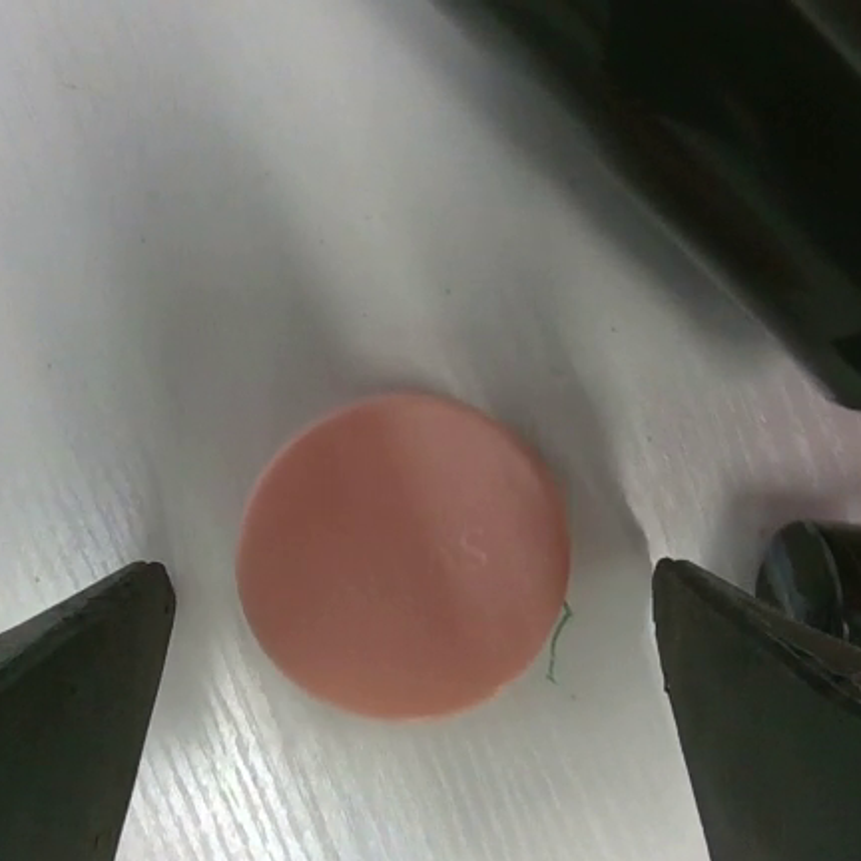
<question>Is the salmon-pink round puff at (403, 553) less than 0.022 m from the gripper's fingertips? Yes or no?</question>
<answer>yes</answer>
